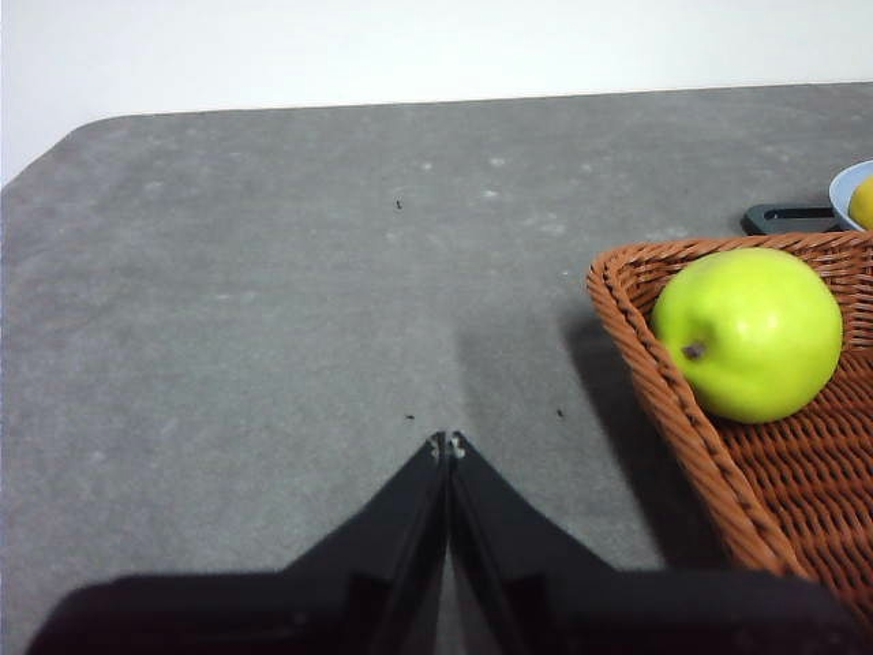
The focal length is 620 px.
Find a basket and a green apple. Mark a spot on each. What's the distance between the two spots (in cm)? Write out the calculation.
Basket: at (783, 485), depth ≈ 25.1 cm
Green apple: at (746, 319), depth ≈ 23.7 cm
Offset across the image ≈ 7.0 cm
Depth offset = 25.1 − 23.7 = 1.4 cm
Straight-line distance = √(offset across the image² + depth offset²) = √(7.0² + 1.4²) = 7.1 cm
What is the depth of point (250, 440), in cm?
29.2
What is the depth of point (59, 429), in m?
0.301
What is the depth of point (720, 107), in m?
0.699
